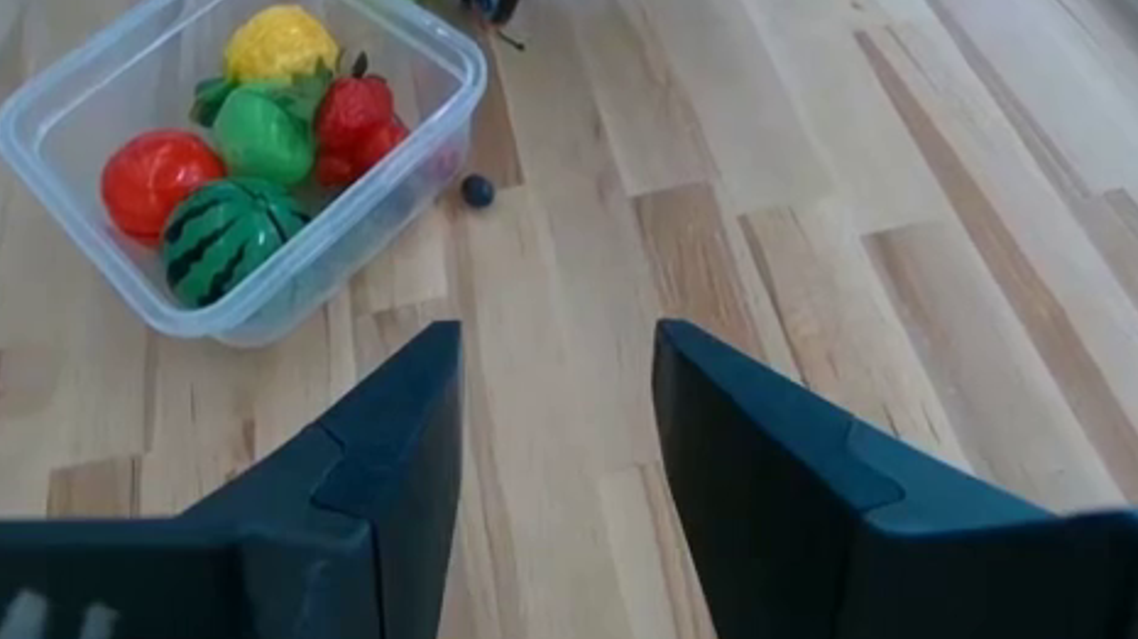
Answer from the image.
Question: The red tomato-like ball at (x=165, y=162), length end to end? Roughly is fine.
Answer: My estimate is 53 millimeters.

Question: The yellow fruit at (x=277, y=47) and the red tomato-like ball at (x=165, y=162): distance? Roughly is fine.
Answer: Roughly 83 millimeters in a straight line.

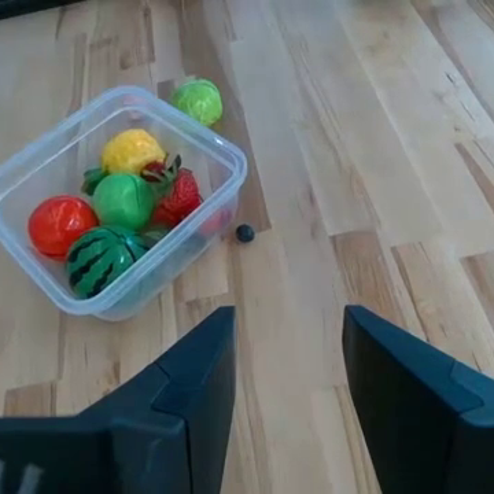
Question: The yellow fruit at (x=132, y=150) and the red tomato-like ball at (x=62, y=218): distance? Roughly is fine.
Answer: Roughly 87 millimeters in a straight line.

